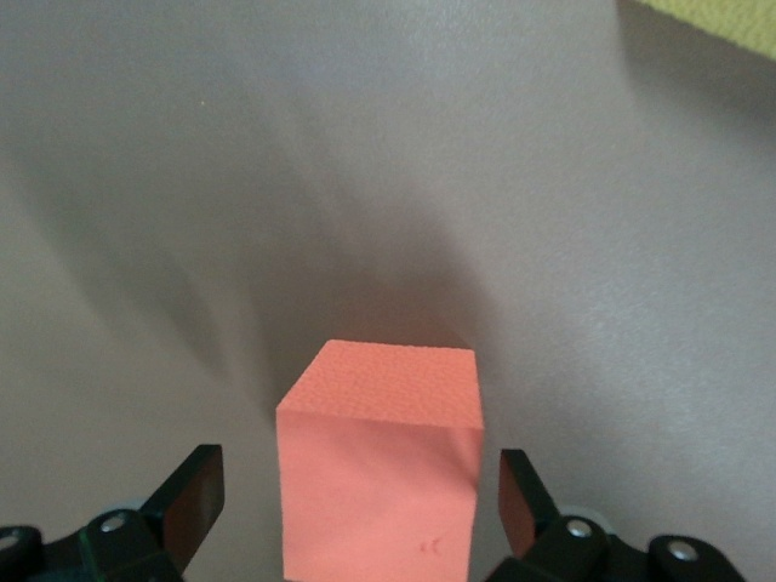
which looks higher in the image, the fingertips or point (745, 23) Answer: point (745, 23)
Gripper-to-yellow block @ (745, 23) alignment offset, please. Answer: 11.2 centimeters right, then 14.3 centimeters up
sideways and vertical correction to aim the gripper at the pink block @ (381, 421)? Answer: 0.7 centimeters right, then 2.9 centimeters up
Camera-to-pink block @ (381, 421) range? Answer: ~13.4 centimeters
